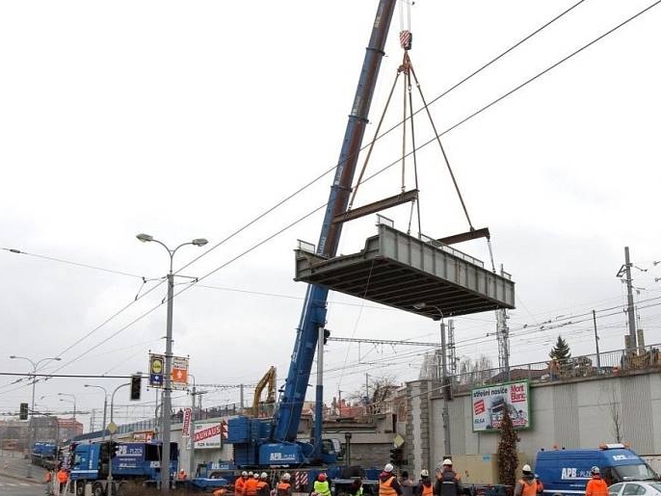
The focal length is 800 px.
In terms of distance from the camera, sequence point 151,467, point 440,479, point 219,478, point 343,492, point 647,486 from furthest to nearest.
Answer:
point 151,467 → point 219,478 → point 343,492 → point 647,486 → point 440,479

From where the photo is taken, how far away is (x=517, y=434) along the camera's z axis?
39.9 m

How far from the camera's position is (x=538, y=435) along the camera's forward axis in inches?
1534

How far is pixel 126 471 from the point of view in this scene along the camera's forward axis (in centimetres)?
4281

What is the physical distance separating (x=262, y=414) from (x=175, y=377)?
632 inches

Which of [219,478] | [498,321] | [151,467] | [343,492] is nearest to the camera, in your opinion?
[343,492]

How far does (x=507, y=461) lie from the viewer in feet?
124

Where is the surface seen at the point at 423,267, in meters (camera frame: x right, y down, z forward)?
(2.95, 0.61, 25.24)

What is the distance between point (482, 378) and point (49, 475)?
89.3 ft

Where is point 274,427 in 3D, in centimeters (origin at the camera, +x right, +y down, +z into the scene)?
(-237, 755, 3348)

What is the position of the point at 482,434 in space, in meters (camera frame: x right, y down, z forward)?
(8.11, 9.99, 42.54)

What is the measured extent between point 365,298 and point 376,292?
67 cm

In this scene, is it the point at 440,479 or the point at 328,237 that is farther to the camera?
the point at 328,237

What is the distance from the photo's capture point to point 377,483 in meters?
29.2

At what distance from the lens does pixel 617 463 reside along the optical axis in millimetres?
25724

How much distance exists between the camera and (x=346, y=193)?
103 ft

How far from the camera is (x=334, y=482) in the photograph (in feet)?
93.9

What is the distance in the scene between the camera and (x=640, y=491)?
22.6 m

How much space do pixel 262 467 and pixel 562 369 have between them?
1577cm

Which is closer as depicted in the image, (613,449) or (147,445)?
(613,449)

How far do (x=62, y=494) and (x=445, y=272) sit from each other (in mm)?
30128

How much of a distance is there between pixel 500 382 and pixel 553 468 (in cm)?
1414

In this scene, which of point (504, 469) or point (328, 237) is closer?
point (328, 237)
